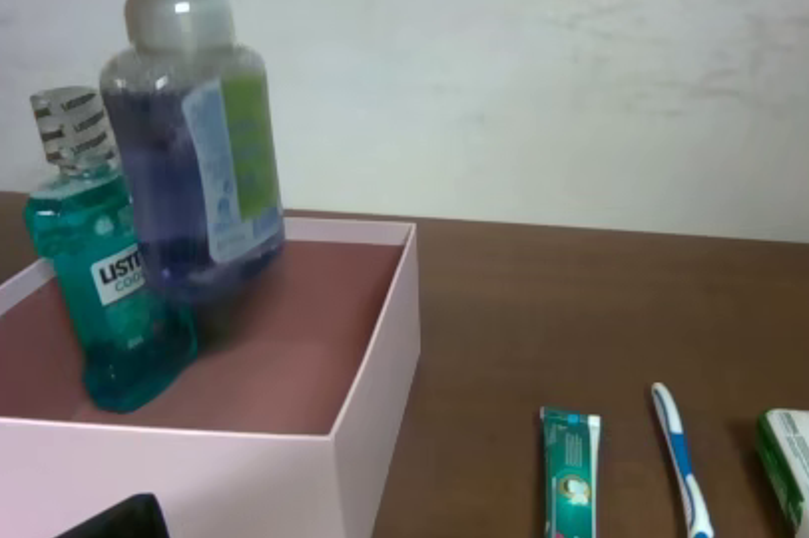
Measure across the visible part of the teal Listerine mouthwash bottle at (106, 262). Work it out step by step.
Actual span ≈ 17.3 cm
Edges: (44, 92), (154, 395)
Span in the image = √((154 - 44)² + (395 - 92)²) = 322 px
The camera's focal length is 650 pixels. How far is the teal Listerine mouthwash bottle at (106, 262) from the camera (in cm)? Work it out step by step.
Depth = focal length · actual span / span in the image = 650 · 17.3 / 322 = 34.9 cm
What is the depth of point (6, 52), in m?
0.618
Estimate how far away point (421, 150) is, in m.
0.610
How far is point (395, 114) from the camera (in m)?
0.597
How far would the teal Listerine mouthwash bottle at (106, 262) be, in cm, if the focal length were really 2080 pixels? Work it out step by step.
Depth = focal length · actual span / span in the image = 2080 · 17.3 / 322 = 111.8 cm
